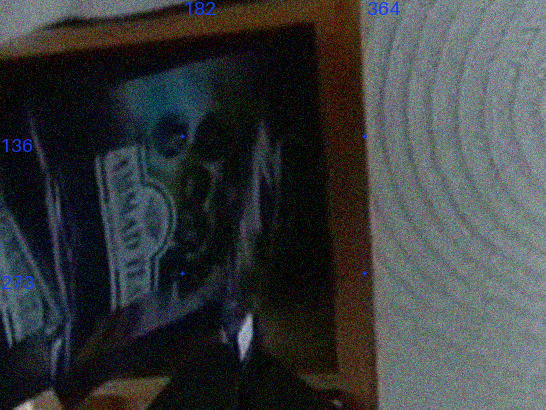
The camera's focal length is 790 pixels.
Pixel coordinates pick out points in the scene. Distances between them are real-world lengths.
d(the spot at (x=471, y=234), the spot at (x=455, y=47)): 48mm.
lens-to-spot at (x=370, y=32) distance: 197mm.
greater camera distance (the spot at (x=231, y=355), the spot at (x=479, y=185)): The spot at (x=479, y=185).
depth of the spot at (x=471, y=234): 212mm.
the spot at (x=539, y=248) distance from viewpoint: 212mm.
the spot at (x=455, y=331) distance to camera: 222mm.
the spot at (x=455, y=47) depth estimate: 197mm.
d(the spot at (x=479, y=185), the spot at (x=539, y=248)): 24mm.
